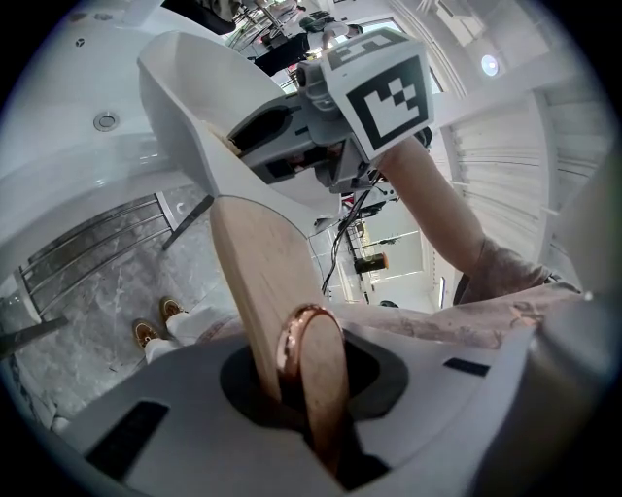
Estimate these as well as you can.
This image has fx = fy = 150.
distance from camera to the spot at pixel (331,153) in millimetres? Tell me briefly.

Roughly 108 millimetres.

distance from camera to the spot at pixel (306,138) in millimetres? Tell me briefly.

Roughly 89 millimetres.

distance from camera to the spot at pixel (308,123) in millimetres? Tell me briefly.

Roughly 89 millimetres.

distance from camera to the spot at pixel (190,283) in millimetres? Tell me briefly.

Roughly 718 millimetres.

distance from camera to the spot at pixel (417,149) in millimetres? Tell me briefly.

Roughly 127 millimetres.

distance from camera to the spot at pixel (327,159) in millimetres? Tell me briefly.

Roughly 116 millimetres.

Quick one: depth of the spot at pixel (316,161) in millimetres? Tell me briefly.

Maybe 117 millimetres.

